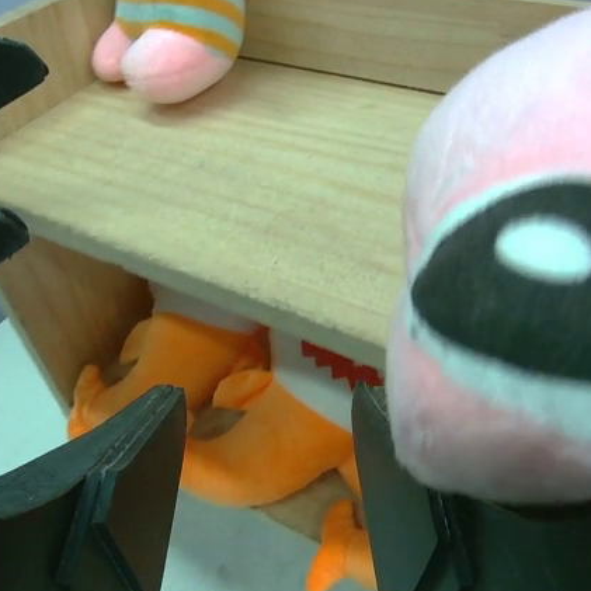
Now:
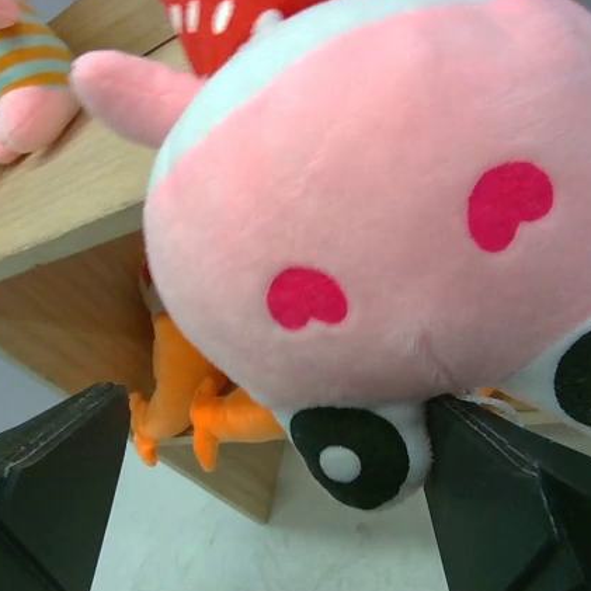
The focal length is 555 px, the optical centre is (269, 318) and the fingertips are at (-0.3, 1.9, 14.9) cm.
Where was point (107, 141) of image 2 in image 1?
[256, 168]
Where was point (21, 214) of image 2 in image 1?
[115, 180]
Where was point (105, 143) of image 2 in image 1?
[253, 171]
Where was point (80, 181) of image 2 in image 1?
[211, 204]
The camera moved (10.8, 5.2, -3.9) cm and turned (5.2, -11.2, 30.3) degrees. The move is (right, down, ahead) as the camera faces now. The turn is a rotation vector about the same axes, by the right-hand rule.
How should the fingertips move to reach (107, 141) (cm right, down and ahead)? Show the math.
Same point in image 1: (256, 168)
Lens distortion: small
Without the rotation = (256, 168) rotated by (-5.2, 11.2, -30.3) degrees = (299, 217)
Shift in x = 299 - 107 = 192 px
Pixels from centre = 299 - 269 = 30 px
Depth = (focal length * move right - pixels from centre * move ahead) / shift = (555 * 10.8 - 30 * (-3.9)) / 192 = (5994 - (-117)) / 192 = 6111 / 192 = 31.8 cm
Right of the camera = (x - centre x) * depth / focal length = (107 - 269) * 31.8 / 555 = -9.3 cm
Down from the camera = (y - centre y) * depth / focal length = (141 - 318) * 31.8 / 555 = -10.1 cm
From the fingertips = (right, down, depth) - fingertips = (-9.3, -10.1, 31.8) - (-0.3, 1.9, 14.9) = (-9.0, -12.0, 16.9) cm
Is that point where the fingertips would close? no
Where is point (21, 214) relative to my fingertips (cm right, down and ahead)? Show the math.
Same point in image 1: (115, 180)
Lens distortion: small
Without the rotation = (115, 180) rotated by (-5.2, 11.2, -30.3) degrees = (191, 299)
Shift in x = 191 - 21 = 170 px
Pixels from centre = 191 - 269 = -78 px
Depth = (focal length * move right - pixels from centre * move ahead) / shift = (555 * 10.8 - (-78) * (-3.9)) / 170 = (5994 - 304.2) / 170 = 5689.8 / 170 = 33.5 cm
Right of the camera = (x - centre x) * depth / focal length = (21 - 269) * 33.5 / 555 = -15.0 cm
Down from the camera = (y - centre y) * depth / focal length = (214 - 318) * 33.5 / 555 = -6.3 cm
From the fingertips = (right, down, depth) - fingertips = (-15.0, -6.3, 33.5) - (-0.3, 1.9, 14.9) = (-14.7, -8.2, 18.6) cm
Is that point where the fingertips would close? no
